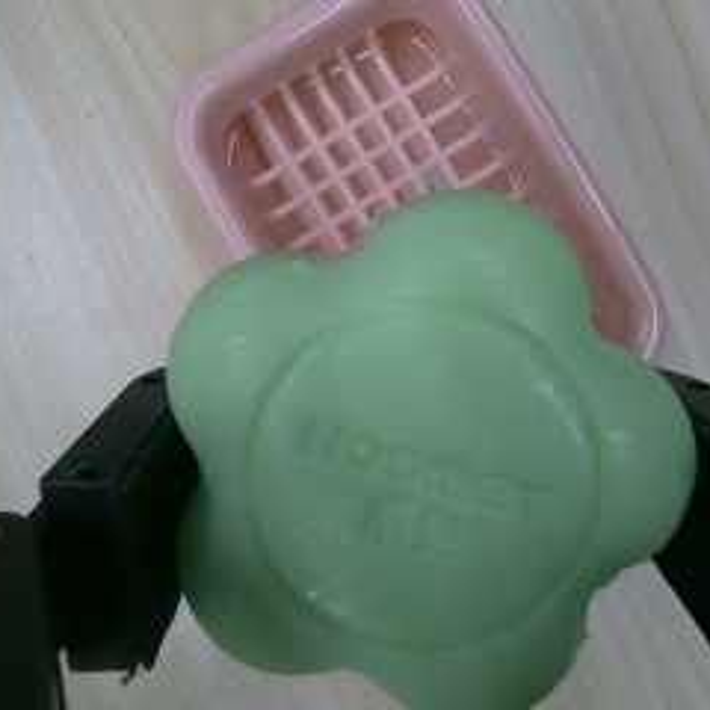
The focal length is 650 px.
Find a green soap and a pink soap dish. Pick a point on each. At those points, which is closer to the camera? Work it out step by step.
Green soap: at (421, 457), depth ~ 6.9 cm
Pink soap dish: at (421, 140), depth ~ 17.2 cm
Compare the depths: 6.9 < 17.2
Closer: green soap
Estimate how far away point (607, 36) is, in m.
0.19
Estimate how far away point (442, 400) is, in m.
0.07
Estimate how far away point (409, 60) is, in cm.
17.1
